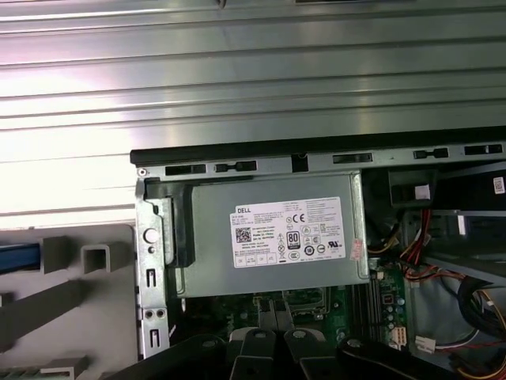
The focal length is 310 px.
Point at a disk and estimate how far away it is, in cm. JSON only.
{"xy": [17, 257], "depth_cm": 29.8}
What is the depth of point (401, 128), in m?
0.39
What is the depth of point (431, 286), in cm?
37.1
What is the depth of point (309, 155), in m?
0.21
